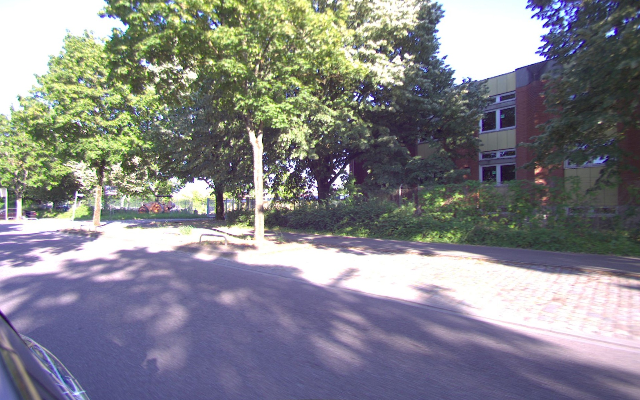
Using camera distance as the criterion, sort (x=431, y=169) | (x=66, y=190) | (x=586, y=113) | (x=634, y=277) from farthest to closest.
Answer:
(x=66, y=190) > (x=431, y=169) > (x=586, y=113) > (x=634, y=277)

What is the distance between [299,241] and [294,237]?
1.99 meters

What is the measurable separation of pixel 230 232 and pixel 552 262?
1414cm

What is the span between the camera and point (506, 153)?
23769 millimetres

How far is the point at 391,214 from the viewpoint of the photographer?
1413 centimetres

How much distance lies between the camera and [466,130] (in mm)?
17695

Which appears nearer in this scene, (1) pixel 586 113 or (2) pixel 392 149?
(1) pixel 586 113

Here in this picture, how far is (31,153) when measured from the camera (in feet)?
115

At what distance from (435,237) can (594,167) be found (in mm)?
12565

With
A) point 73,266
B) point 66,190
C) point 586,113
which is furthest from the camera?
point 66,190

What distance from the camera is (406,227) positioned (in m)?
13.4

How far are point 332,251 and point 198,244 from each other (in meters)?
4.59

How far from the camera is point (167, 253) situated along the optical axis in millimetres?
11044

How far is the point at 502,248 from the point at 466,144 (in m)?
11.4

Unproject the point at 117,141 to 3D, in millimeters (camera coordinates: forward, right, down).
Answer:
(21235, -12625, -3555)

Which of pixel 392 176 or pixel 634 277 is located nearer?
pixel 634 277

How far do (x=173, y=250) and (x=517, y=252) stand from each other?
10.9 metres

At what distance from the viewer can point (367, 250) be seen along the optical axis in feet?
35.8

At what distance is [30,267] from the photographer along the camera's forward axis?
800 cm

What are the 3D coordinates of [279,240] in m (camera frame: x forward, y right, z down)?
(12.56, -1.36, 1.52)

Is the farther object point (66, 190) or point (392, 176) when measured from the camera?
point (66, 190)

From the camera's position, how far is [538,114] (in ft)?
64.4

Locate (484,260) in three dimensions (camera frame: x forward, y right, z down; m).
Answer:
(8.56, 4.36, 1.55)
